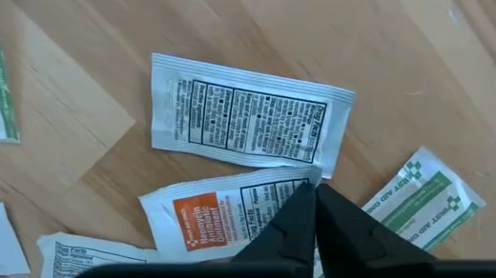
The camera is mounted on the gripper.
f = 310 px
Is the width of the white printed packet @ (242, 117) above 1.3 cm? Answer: Yes.
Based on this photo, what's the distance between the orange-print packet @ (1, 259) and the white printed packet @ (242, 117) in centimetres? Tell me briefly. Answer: Approximately 11.1 cm.
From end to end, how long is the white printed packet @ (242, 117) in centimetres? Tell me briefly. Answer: Probably 6.1 cm.
